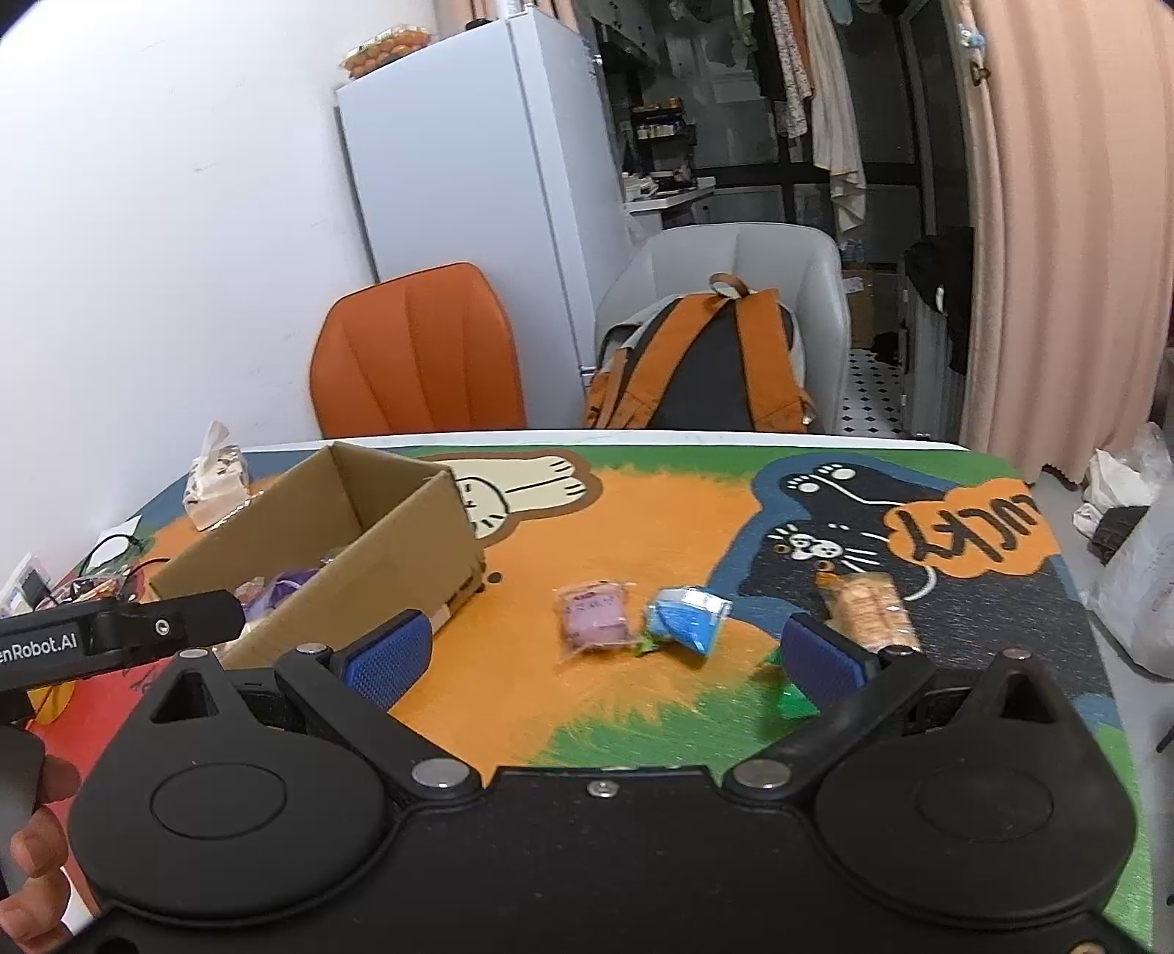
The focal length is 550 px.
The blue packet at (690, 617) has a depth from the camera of 30.8 cm.
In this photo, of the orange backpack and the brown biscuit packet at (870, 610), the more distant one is the orange backpack.
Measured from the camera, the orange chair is 115.7 cm away.
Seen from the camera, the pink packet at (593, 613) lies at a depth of 32.7 cm.
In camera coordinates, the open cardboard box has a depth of 32.4 cm.
